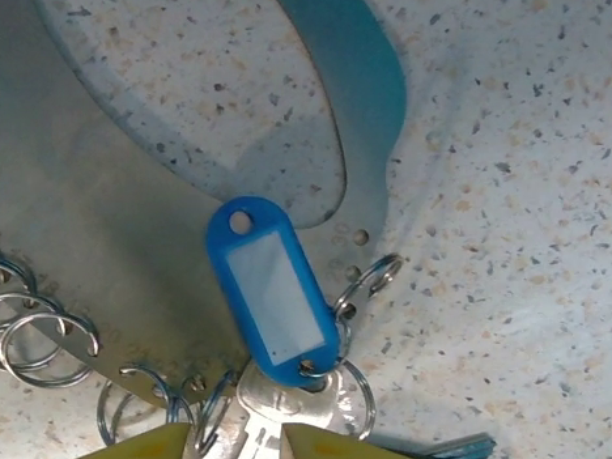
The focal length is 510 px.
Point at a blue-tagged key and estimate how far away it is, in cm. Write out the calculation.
Position in the image: (283, 313)
Edge pixels: (232, 310), (313, 273)
Size in the image = √((313 - 232)² + (310 - 273)²) = 89 px
Real size ≈ 2.2 cm
Distance = focal length · real size / size in the image = 510 · 2.2 / 89 = 12.6 cm
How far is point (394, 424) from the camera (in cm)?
13.9
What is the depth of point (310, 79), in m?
0.131
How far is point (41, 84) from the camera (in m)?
0.125
